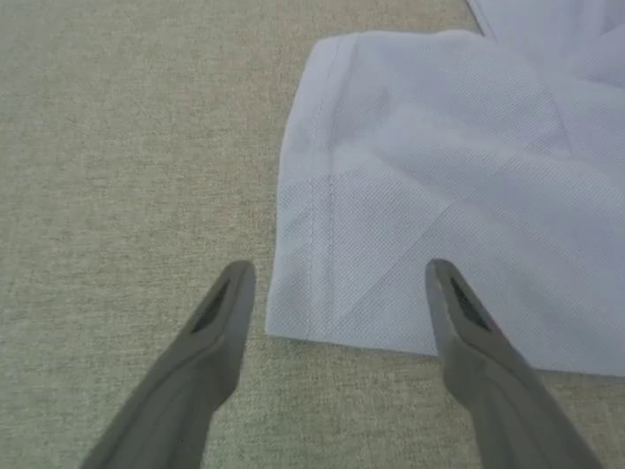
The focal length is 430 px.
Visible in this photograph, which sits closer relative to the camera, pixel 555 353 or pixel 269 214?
pixel 555 353

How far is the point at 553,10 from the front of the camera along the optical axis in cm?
21.7

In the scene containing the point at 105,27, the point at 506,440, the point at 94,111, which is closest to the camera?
the point at 506,440

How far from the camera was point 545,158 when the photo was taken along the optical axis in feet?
0.481

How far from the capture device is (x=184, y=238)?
0.527 feet

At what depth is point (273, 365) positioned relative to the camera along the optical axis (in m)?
0.138

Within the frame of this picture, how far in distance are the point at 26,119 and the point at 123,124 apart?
0.045 metres

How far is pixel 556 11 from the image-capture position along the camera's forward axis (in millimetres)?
215

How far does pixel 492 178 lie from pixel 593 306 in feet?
0.174

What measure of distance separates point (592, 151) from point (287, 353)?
0.434 ft

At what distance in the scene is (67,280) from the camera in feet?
0.512

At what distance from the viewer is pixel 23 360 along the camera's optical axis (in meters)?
0.145

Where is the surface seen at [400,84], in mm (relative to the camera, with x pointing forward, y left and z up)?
(168, -35, 60)

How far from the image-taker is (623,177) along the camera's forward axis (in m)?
0.144

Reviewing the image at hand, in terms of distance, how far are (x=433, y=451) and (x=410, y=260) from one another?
0.057 meters

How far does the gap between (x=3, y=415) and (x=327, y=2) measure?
0.235 m

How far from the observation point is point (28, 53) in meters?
0.224

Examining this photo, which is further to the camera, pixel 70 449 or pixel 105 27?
pixel 105 27

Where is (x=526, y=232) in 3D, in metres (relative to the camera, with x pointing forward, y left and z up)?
(0.142, -0.073, 0.000)

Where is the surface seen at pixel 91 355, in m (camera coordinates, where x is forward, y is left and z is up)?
(0.144, 0.068, -0.038)

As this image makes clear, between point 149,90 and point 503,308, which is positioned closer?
point 503,308

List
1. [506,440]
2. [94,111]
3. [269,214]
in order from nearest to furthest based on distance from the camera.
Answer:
[506,440] → [269,214] → [94,111]

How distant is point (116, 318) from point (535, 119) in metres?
0.166
